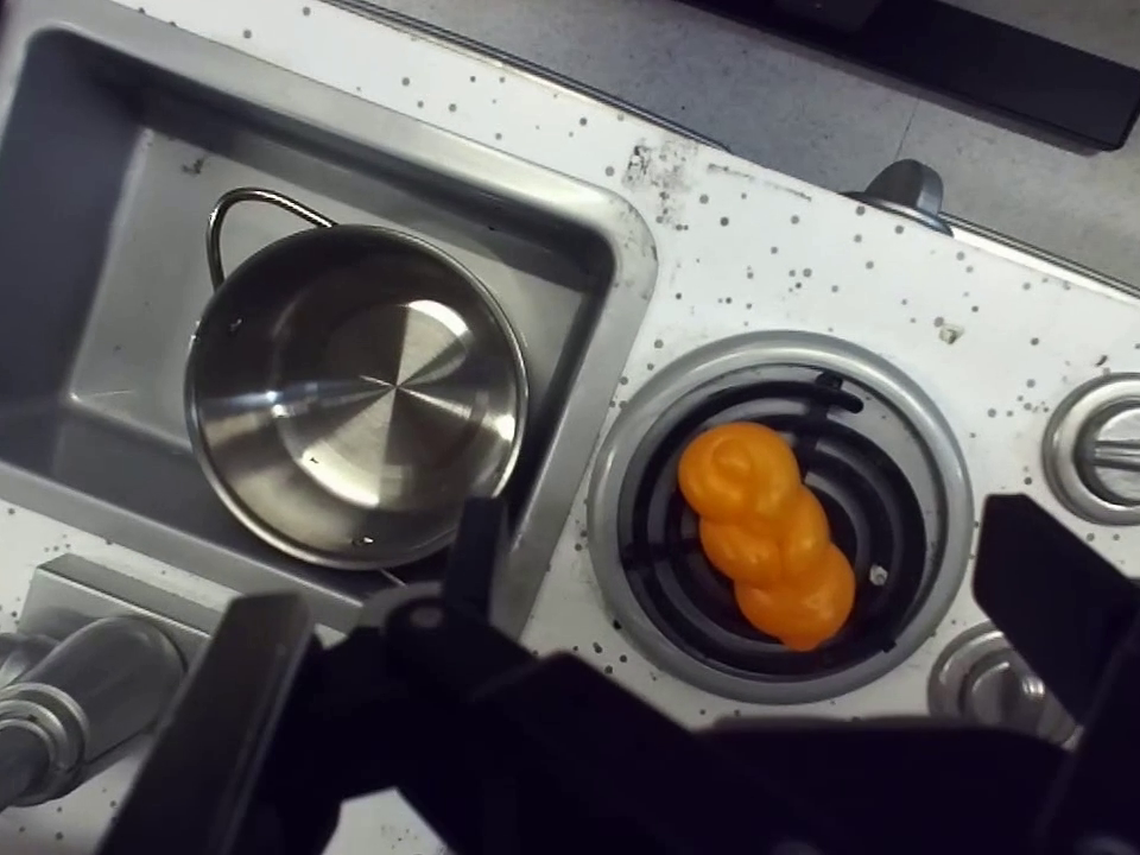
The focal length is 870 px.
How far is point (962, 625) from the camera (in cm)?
31.9
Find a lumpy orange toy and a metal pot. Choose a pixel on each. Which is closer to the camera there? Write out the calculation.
Lumpy orange toy: pixel (765, 530), depth ≈ 28.3 cm
Metal pot: pixel (358, 384), depth ≈ 33.3 cm
Compare the depths: 28.3 < 33.3
Answer: lumpy orange toy
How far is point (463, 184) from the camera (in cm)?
31.6
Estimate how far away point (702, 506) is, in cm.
28.9
